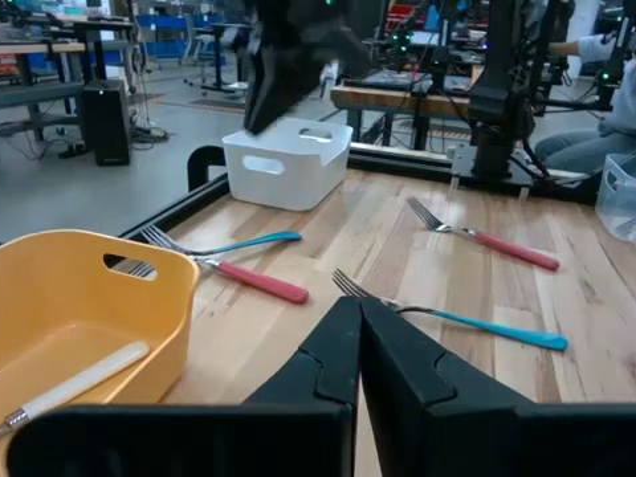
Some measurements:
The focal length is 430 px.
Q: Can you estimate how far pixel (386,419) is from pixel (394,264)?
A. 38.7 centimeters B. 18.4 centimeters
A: A. 38.7 centimeters
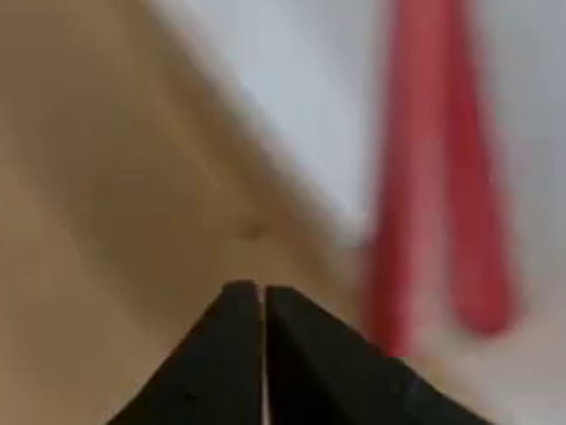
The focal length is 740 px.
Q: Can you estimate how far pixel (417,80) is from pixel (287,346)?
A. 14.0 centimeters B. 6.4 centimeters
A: A. 14.0 centimeters
